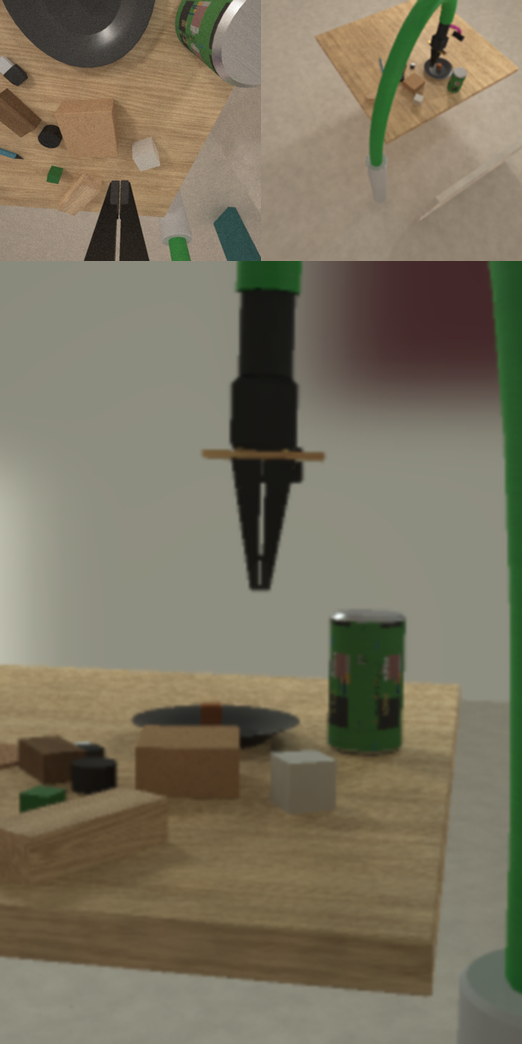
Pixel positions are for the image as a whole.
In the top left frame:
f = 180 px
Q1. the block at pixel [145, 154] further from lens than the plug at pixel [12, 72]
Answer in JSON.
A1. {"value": true}

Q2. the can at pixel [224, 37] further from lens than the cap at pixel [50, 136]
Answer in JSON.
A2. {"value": false}

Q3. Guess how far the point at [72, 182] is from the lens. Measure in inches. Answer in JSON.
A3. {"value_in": 15.0}

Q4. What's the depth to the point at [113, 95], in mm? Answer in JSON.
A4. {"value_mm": 258}

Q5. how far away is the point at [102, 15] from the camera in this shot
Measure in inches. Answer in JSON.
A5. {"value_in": 7.7}

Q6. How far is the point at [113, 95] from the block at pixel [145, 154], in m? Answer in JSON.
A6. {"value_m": 0.104}

